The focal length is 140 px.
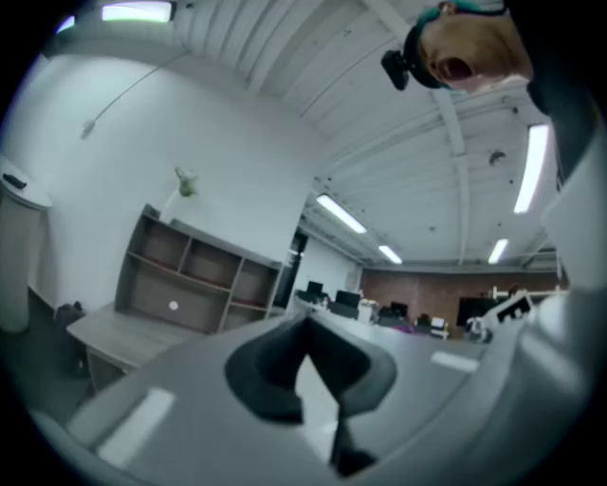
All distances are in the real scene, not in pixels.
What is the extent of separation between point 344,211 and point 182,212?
6.599 feet

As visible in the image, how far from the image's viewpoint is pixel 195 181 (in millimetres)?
648

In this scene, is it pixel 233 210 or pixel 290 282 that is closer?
pixel 233 210

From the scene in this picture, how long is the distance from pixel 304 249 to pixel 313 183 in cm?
242.5

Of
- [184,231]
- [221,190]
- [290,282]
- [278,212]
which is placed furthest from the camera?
[290,282]

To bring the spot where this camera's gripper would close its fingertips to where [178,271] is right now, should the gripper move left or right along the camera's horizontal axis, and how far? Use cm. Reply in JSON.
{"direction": "left", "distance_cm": 64.0}

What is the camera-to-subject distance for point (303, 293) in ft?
11.670

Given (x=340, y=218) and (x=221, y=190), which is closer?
(x=221, y=190)

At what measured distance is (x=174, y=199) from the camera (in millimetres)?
600

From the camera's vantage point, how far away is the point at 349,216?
2237 millimetres

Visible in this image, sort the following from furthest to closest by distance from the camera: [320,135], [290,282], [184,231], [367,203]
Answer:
1. [290,282]
2. [367,203]
3. [320,135]
4. [184,231]

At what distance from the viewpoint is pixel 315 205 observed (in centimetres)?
275.8

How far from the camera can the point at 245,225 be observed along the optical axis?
0.921 meters

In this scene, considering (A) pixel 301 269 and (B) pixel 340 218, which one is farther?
(A) pixel 301 269

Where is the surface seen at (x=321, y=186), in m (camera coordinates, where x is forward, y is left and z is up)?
(2.349, -0.298, 0.967)

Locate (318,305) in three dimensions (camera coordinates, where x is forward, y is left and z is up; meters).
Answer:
(3.123, -0.312, -1.438)

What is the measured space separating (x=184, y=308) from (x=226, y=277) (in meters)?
0.328

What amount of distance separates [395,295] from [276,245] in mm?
5068

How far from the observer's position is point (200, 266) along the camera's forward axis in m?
0.745

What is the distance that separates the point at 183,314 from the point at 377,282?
18.701 ft

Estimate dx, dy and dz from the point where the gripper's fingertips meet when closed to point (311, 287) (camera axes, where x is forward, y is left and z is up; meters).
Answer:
(3.486, -0.171, -1.097)

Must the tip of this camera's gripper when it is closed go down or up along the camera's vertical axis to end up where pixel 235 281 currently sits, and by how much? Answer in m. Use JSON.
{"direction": "down", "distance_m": 0.164}

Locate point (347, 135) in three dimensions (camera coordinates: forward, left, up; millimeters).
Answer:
(1383, -494, 1240)

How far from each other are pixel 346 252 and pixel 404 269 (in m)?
2.158

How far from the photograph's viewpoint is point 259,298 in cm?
94.7

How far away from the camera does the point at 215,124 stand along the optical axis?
783 mm

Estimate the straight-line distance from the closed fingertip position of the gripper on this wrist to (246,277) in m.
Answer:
0.907
